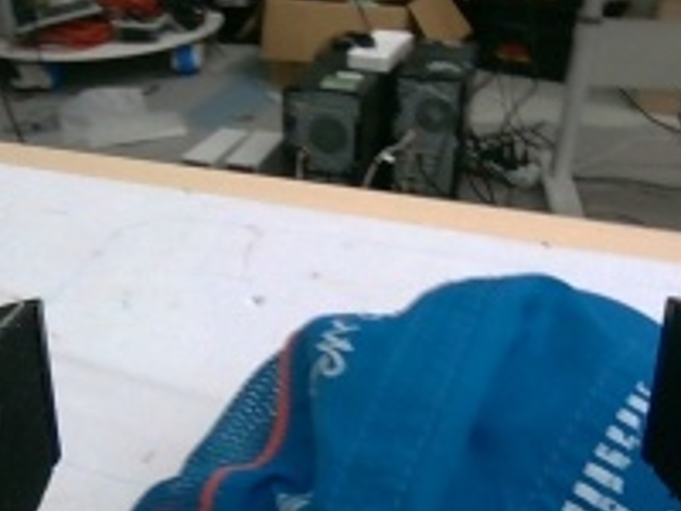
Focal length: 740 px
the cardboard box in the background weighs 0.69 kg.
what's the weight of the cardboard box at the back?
the cardboard box weighs 0.69 kg.
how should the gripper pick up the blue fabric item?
pinch a fold and lift gently
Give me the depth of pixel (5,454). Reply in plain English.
It's roughly 76 mm from the lens.
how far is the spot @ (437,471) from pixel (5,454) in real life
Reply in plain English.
Just about 63 mm.
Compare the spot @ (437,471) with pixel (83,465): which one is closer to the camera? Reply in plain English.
The spot @ (437,471), I think.
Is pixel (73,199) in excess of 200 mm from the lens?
Yes
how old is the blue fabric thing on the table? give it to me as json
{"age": null, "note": "can't tell from the photo"}
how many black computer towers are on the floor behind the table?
there are two of them.
